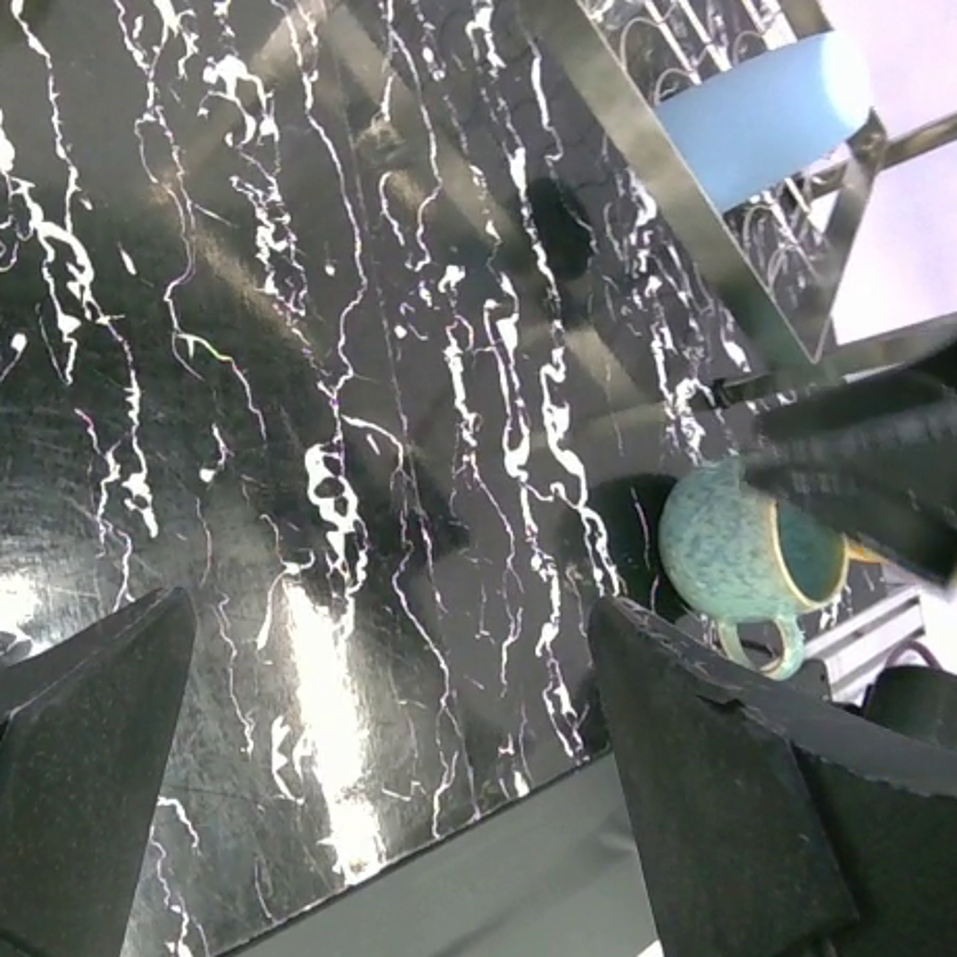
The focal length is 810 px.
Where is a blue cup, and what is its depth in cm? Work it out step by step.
Position in the image: (769, 115)
Endpoints: (747, 62), (802, 166)
Span in pixels = sqrt((802 - 747)^2 + (166 - 62)^2) = 118 px
Actual span: about 6.6 cm
Depth = focal length * actual span / span in pixels = 810 * 6.6 / 118 = 45.3 cm
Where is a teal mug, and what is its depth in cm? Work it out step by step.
Position in the image: (746, 559)
Endpoints: (665, 508), (805, 611)
Span in pixels = sqrt((805 - 665)^2 + (611 - 508)^2) = 174 px
Actual span: about 10.2 cm
Depth = focal length * actual span / span in pixels = 810 * 10.2 / 174 = 47.5 cm
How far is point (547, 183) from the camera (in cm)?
51.2
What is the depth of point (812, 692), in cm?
61.0
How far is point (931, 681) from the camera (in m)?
0.472
